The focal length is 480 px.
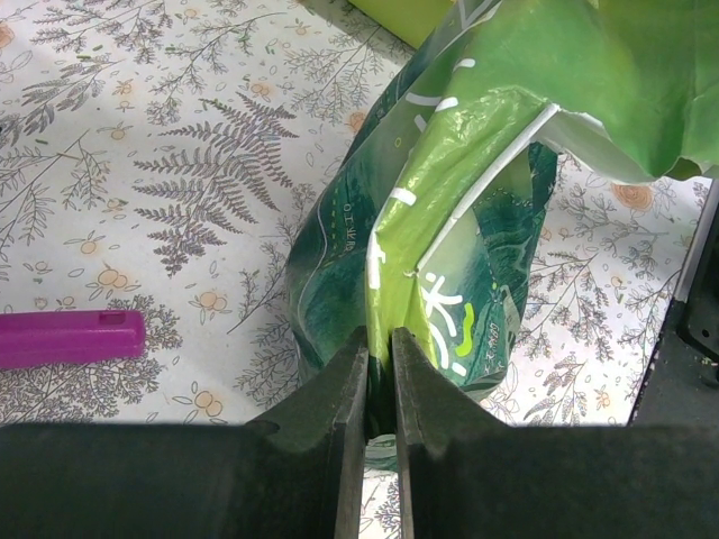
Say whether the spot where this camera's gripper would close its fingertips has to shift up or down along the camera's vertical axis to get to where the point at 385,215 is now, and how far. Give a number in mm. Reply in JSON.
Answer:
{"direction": "up", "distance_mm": 36}

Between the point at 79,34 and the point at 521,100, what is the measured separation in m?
0.369

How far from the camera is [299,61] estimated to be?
0.402 meters

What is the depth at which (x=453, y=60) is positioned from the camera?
16.0 centimetres

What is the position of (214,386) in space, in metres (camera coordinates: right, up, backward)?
(-0.083, -0.067, -0.281)

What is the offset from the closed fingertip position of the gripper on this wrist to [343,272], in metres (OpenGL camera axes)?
(-0.013, 0.019, -0.017)

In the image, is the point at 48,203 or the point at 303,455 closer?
the point at 303,455

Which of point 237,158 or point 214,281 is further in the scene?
point 237,158

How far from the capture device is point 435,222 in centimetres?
14.8

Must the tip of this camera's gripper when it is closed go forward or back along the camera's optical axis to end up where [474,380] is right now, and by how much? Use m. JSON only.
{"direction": "forward", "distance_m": 0.026}

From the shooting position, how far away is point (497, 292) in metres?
0.192

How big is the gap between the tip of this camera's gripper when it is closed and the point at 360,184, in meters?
0.061

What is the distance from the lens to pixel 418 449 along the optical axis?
0.063m

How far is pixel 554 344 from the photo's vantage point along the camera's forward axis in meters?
0.328

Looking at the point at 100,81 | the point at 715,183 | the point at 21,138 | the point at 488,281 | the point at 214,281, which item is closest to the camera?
the point at 488,281

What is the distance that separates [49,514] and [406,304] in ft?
0.396

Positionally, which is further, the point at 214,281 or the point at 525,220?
the point at 214,281

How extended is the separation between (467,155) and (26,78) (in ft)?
1.146

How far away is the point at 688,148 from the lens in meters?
0.139

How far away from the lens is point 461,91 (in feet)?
0.484

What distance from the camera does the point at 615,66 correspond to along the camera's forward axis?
15.5cm

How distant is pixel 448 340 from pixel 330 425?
99 mm

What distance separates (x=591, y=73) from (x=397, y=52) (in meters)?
0.306

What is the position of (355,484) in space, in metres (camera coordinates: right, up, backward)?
(-0.001, -0.048, -0.107)

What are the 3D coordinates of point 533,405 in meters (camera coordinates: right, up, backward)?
(0.113, -0.089, -0.306)

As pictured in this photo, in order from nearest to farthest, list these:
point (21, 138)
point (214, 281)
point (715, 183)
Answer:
point (214, 281) < point (21, 138) < point (715, 183)

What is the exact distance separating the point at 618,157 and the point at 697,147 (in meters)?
0.022
